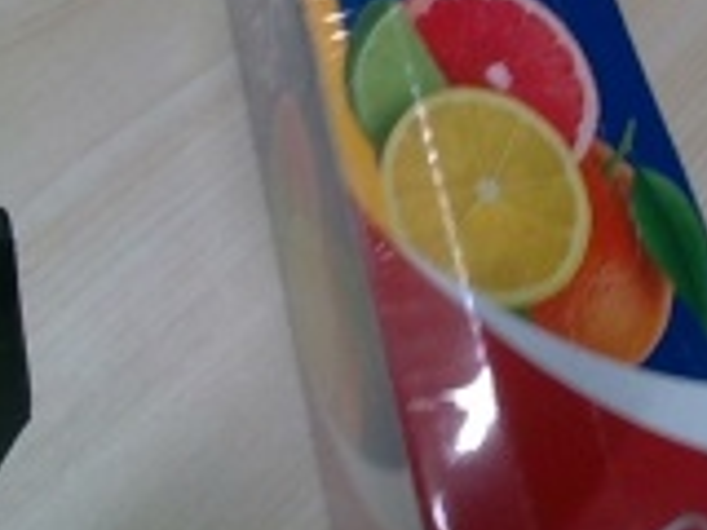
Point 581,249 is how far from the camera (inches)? About 5.0 in.
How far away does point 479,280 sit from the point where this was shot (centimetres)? Estimated at 12.2 cm.
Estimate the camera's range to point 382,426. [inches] Approximately 4.9 in.
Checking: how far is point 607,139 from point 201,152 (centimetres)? About 8.1 cm.
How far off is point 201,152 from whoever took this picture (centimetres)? Depth: 18.4 cm.
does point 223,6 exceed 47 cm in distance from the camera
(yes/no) no
